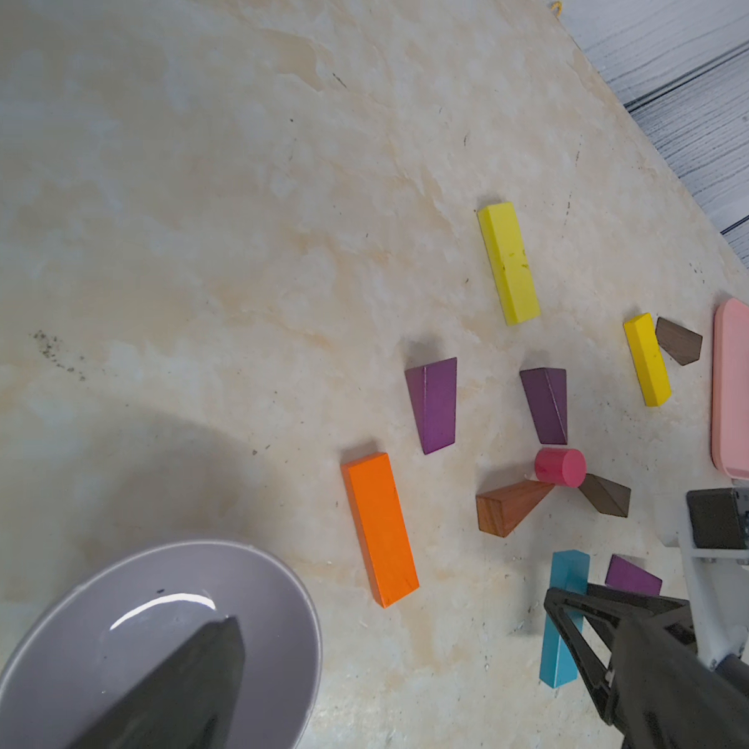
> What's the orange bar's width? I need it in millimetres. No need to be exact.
I'd put it at 31 mm.
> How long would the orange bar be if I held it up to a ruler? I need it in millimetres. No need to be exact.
Maybe 89 mm.
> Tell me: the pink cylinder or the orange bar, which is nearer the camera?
That would be the orange bar.
